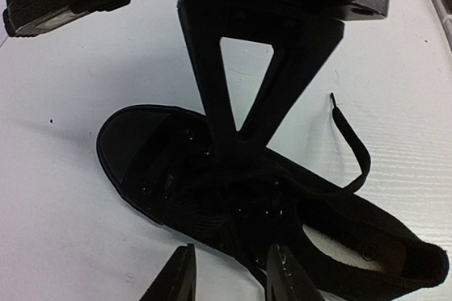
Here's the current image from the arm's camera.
- left or right from the gripper to the central shoe at pixel [158, 159]: left
- forward gap from the jaw tips along the tool axis to the central shoe at pixel [158, 159]: 8 centimeters
